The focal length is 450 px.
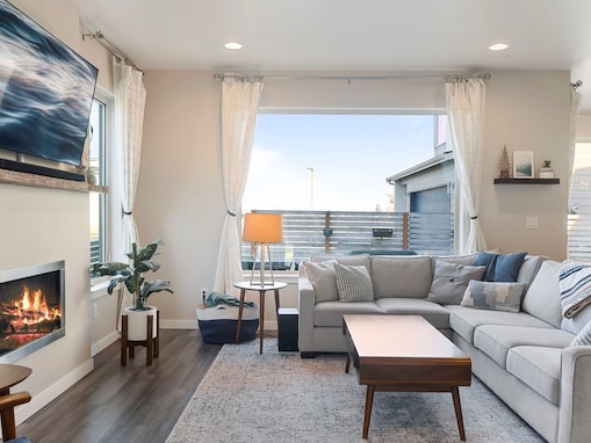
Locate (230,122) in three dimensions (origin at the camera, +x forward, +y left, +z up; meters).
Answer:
(4.76, 0.69, 1.05)

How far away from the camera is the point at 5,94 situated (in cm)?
242

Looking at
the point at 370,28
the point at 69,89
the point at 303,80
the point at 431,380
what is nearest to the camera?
the point at 431,380

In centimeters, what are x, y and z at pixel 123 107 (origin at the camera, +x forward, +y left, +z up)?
(439, 167, 111)

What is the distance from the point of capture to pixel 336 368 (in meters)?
3.62

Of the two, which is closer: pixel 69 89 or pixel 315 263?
pixel 69 89

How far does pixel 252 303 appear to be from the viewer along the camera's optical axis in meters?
4.51

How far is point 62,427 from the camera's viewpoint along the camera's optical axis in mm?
2569

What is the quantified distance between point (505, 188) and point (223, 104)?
10.4 feet

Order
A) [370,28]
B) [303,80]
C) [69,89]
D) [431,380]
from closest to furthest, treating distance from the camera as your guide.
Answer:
[431,380], [69,89], [370,28], [303,80]

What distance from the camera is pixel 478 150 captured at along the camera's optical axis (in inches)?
186

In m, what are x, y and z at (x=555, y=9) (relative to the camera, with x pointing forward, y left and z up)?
(3.35, -1.94, 1.58)

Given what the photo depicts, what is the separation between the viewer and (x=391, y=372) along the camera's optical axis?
2.39 metres

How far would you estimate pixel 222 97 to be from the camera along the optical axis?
15.7 feet

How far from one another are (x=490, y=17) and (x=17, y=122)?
3392mm

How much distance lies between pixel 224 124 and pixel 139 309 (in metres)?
2.09

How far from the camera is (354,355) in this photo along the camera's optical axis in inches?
107

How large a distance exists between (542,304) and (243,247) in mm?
3042

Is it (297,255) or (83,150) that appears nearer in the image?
(83,150)

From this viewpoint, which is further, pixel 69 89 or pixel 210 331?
pixel 210 331

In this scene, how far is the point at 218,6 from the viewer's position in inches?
132

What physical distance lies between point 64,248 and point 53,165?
1.93 feet

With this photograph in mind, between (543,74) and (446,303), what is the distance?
2.74 metres
